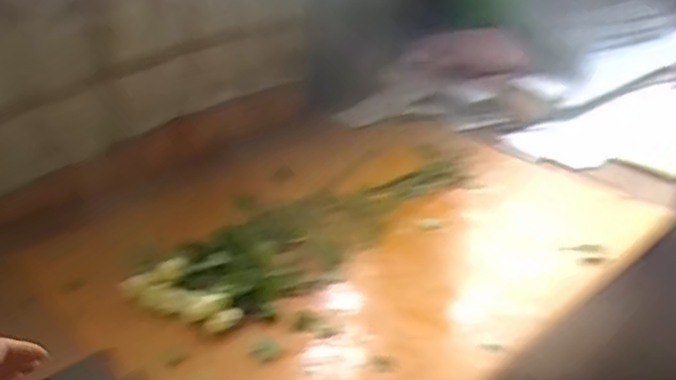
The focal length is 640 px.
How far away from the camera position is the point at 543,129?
1613 mm

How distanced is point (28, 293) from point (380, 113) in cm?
97.5

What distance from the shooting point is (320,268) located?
3.762 feet

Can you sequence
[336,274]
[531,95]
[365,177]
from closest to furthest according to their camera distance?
[336,274] → [365,177] → [531,95]

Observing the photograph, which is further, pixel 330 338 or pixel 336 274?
pixel 336 274

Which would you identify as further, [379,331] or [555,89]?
[555,89]

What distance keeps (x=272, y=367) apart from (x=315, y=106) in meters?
0.836

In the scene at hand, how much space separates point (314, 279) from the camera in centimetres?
112.1

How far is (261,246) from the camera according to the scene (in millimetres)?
1133

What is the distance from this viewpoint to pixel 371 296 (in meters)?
1.105

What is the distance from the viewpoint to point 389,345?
101.1cm

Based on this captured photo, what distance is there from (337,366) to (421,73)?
1046mm

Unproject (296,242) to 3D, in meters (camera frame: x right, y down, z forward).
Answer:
(-0.077, 0.097, 1.189)

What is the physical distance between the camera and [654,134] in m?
1.625

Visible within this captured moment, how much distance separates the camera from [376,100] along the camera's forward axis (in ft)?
5.606

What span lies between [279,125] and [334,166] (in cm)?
17.1

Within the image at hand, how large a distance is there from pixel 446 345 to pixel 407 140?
707mm

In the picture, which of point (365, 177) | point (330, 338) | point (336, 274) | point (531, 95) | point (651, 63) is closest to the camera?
point (330, 338)

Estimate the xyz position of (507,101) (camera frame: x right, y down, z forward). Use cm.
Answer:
(47.1, -24.5, 177.9)

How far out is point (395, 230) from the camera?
1271 millimetres

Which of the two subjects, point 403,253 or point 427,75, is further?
point 427,75

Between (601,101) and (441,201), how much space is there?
63.8cm

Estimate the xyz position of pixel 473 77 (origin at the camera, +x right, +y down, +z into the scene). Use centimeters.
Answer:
(38.5, -32.1, 182.6)
